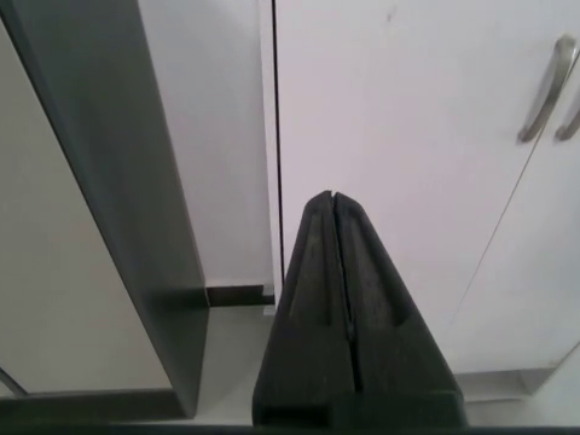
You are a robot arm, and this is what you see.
Q: Is it the point at (125, 236) or the point at (459, 56) that's closer to the camera?
A: point at (459, 56)
Q: Distance, the point at (125, 135) to the point at (186, 244)? In metres, please.
A: 0.238
Q: Which is more close to camera, the point at (79, 144) or the point at (220, 402)?
A: point at (79, 144)
Q: Distance, the point at (459, 56) to the point at (220, 402)? In metres, please.
A: 0.567
Q: Between the point at (125, 236) and the point at (79, 144), what's the distance? In metres, please.
A: 0.104
Q: Tell me: the point at (186, 244) or the point at (125, 135), which is nearer the camera?
A: point at (125, 135)
Q: what is distance of the point at (520, 331) to the camera
In metres, please.
A: 0.466
